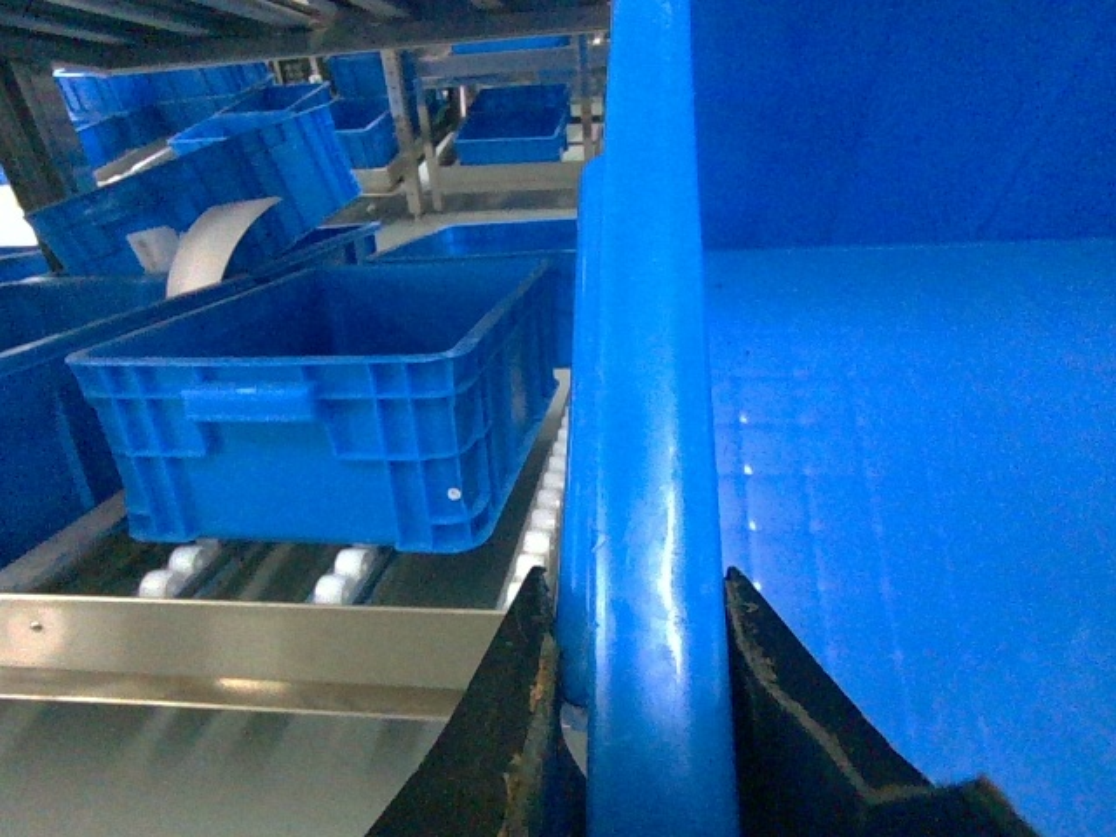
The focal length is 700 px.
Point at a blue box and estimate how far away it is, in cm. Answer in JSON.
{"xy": [323, 403], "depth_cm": 48.9}
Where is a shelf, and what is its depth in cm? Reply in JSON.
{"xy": [349, 565], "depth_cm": 54.1}
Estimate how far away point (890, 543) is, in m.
0.233
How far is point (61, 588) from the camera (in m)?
0.538
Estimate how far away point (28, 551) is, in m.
0.534
